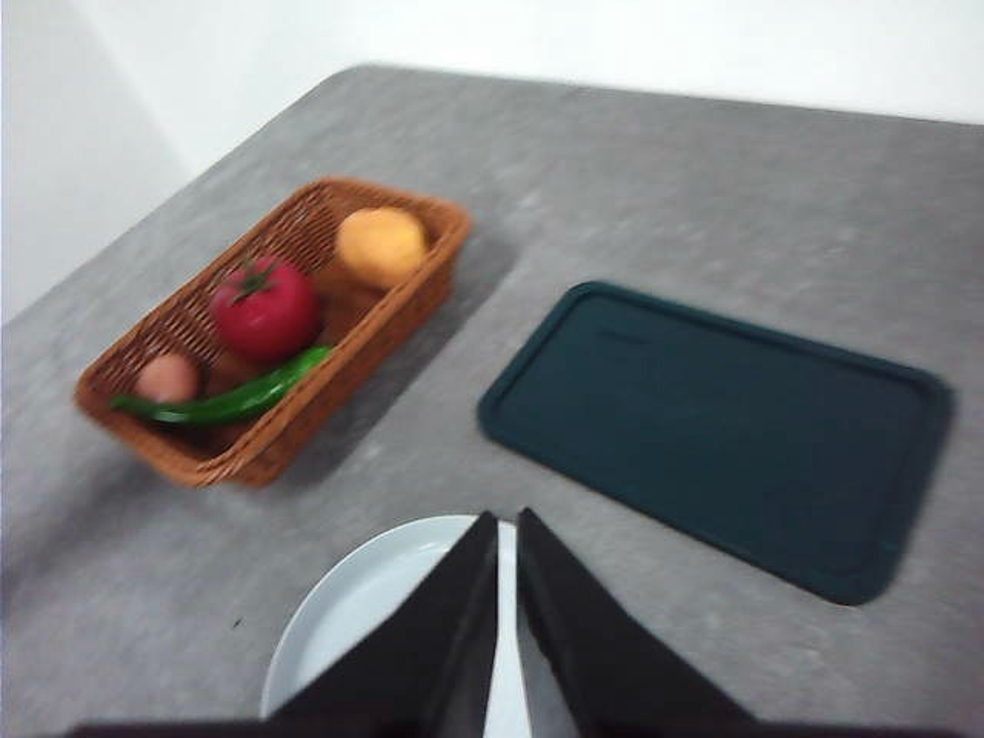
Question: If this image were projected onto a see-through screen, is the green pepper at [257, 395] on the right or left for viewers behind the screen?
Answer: Right

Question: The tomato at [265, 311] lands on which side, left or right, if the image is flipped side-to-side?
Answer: Right

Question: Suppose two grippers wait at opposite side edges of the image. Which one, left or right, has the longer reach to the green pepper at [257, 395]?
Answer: Right

